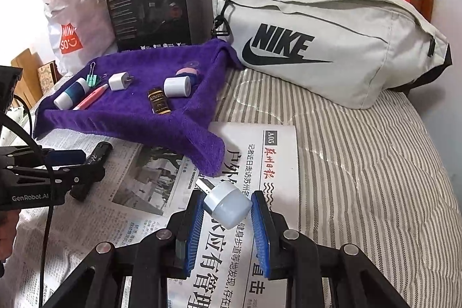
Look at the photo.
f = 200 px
Prompt: Tell me if the white roll seen at [175, 87] would slide into a 16mm opening without touching the sides. Yes or no?
Response: no

Prompt: Tell me the distance between the camera and the white roll seen at [175, 87].
Response: 258mm

Prompt: So how far is the pink pen seen at [99, 91] from the grey Nike bag seen at [327, 32]?
Response: 375mm

